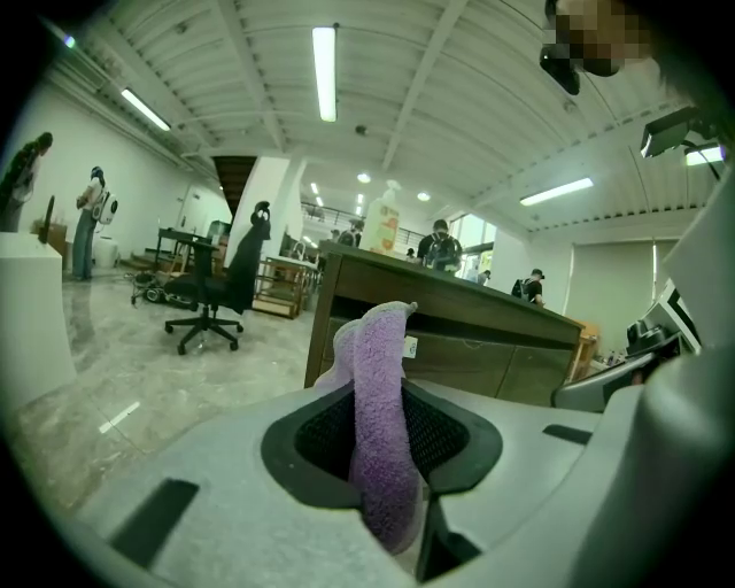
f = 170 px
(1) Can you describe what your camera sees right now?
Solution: I see a bright indoor workspace through a wide, round fisheye view, with part of a gripper and some fuzzy fabric in the foreground. Beyond it are a dark wooden desk with a pump bottle on top and a black office chair on a shiny tiled floor. Several people are standing around the room under long ceiling lights.
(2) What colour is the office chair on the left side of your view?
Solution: The office chair is black.
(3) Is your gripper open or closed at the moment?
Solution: Closed on some fabric.
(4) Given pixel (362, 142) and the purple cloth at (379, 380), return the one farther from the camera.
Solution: pixel (362, 142)
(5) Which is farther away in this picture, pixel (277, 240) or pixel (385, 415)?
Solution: pixel (277, 240)
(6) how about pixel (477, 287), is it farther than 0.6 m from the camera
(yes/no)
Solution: no
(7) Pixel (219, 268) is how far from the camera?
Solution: 2.52 m
